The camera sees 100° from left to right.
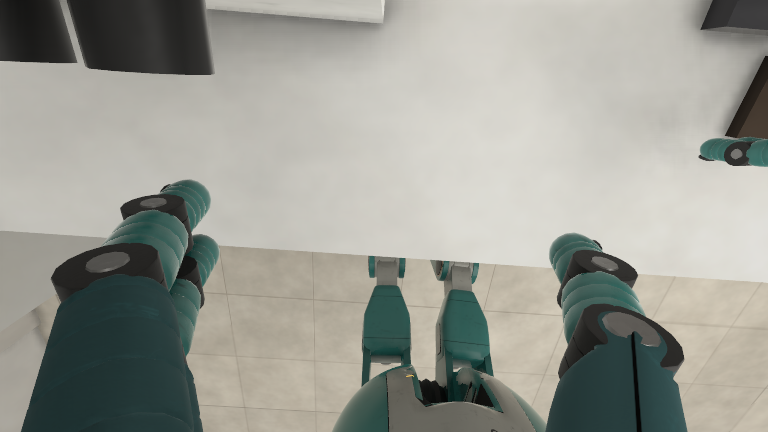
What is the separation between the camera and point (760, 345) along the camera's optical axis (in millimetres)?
1590

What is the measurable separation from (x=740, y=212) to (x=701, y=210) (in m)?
0.037

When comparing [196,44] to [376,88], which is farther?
[376,88]

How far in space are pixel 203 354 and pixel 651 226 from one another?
6.304ft

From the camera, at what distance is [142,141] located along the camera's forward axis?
27.5cm

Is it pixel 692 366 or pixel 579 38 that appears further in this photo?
pixel 692 366

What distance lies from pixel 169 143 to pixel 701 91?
1.433ft

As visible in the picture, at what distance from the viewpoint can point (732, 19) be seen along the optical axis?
21.7cm

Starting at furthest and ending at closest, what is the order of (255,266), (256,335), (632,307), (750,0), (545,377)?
(545,377), (256,335), (255,266), (750,0), (632,307)

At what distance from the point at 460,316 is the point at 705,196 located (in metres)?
0.546

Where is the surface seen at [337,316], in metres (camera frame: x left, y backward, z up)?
(0.222, -1.537, -0.480)

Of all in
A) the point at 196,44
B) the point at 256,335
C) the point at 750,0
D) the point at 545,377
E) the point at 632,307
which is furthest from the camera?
the point at 545,377

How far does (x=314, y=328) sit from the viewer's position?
157.0 centimetres

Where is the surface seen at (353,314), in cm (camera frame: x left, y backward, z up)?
(14.5, -153.1, -46.9)

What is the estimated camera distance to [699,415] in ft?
5.947

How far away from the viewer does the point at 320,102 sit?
0.855ft

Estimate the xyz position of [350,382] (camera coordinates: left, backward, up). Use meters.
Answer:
(0.180, -1.727, -0.894)

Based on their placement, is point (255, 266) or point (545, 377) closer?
point (255, 266)

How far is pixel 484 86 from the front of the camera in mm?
254

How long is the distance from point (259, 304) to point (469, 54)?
59.92 inches

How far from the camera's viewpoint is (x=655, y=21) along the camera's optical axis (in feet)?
0.771

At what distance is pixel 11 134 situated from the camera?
0.898ft

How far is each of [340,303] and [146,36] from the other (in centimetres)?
147.6
